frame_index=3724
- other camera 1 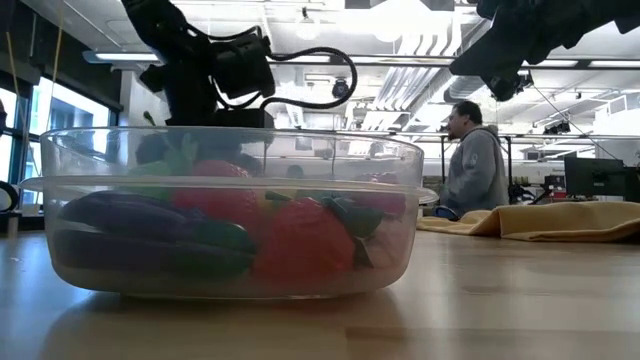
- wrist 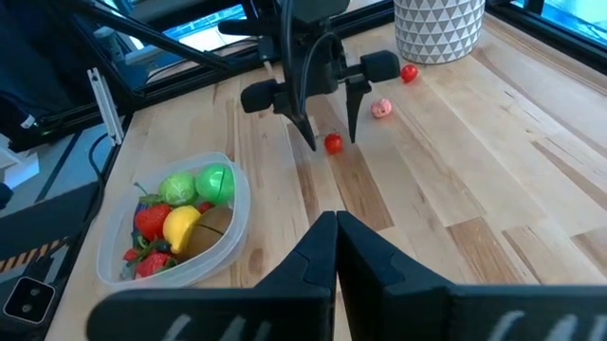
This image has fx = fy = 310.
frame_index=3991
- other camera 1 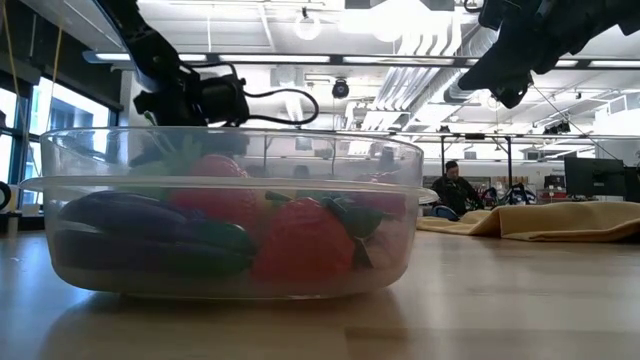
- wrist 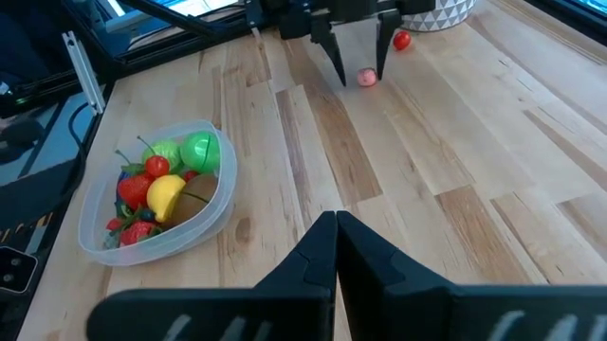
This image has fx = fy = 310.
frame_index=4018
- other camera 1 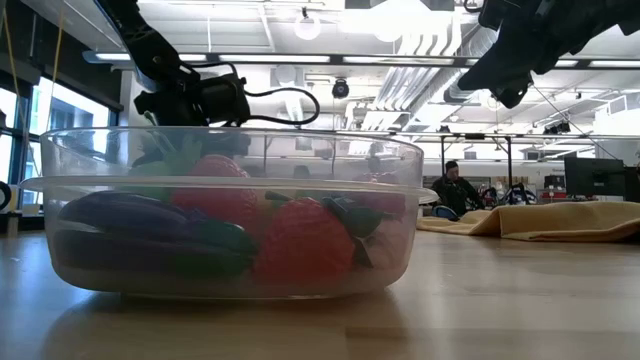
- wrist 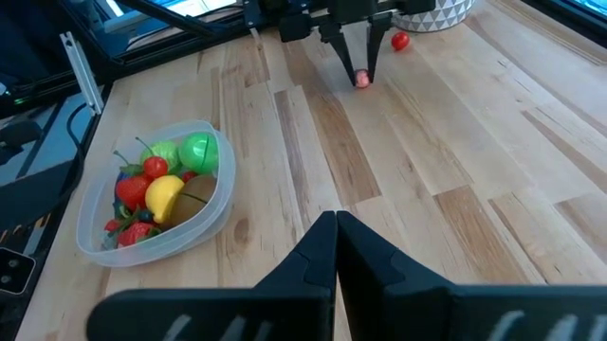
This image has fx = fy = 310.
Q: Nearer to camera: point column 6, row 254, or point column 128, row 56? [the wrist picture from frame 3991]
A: point column 6, row 254
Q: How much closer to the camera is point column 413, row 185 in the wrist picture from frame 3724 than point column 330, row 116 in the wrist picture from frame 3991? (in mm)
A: 63 millimetres
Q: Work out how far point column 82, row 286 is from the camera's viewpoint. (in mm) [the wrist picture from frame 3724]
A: 369 millimetres
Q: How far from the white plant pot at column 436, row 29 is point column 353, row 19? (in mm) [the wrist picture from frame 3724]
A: 271 millimetres
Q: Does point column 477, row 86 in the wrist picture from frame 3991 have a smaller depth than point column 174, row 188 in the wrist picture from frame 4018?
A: no
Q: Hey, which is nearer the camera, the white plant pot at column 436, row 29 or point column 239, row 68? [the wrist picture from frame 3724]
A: the white plant pot at column 436, row 29
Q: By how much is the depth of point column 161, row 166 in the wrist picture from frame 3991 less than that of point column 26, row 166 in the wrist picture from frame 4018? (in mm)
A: 160 millimetres
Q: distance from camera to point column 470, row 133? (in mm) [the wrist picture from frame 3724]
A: 385 millimetres
